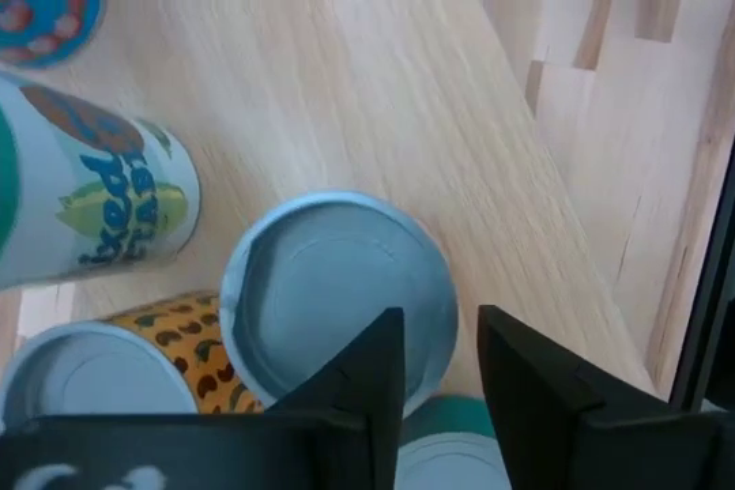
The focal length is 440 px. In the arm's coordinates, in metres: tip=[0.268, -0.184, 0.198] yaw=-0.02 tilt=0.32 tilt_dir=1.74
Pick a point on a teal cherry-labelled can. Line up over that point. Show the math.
Teal cherry-labelled can: pixel (30, 33)
Going straight down, the gripper lands at: (439, 320)
Offset right in the image ≈ -0.146 m
Offset up in the image ≈ 0.096 m
Image right, in the arm's axes = (cos(yaw), sin(yaw)) = (cos(-0.02), sin(-0.02)) = (1.000, -0.020)
Image up, in the arm's axes = (-sin(yaw), cos(yaw)) = (0.020, 1.000)
Move = offset right × image right + offset up × image up = -0.146 × (1.000, -0.020) + 0.096 × (0.020, 1.000) = (-0.144, 0.099) m
Goal = tip + move = (0.268, -0.184) + (-0.144, 0.099) = (0.124, -0.085) m
Length of the move = √((-0.144)² + 0.099²) = 0.175 m
Lined up to begin with (within 0.02 m)? 0.175 ≥ 0.02, so no
